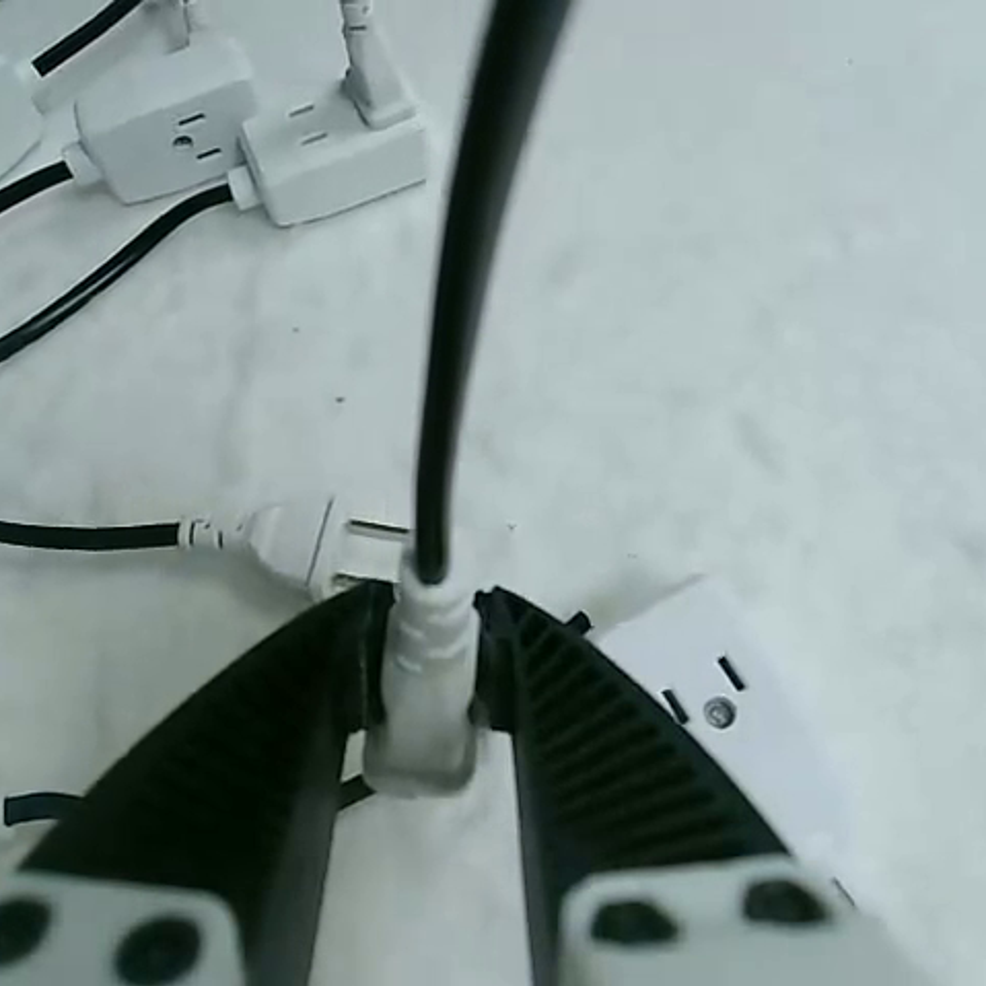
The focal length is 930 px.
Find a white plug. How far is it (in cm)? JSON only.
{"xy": [423, 690], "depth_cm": 12.6}
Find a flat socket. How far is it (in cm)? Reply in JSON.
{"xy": [727, 711], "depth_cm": 16.8}
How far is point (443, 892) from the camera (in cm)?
17.5
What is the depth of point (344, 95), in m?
0.25
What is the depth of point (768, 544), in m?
0.20
